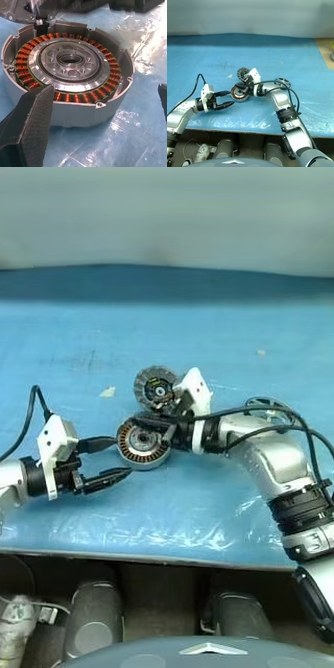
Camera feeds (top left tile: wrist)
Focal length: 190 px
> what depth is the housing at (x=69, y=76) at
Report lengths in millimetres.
The housing at (x=69, y=76) sits about 130 mm away.
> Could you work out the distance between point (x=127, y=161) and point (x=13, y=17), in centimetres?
Looks like 13.3 cm.
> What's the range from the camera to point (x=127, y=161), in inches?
I'd estimate 5.2 in.
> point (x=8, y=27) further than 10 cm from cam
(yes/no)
yes
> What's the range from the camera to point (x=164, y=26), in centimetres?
Approximately 27.2 cm.
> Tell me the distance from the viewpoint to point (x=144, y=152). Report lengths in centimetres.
Estimated at 13.9 cm.
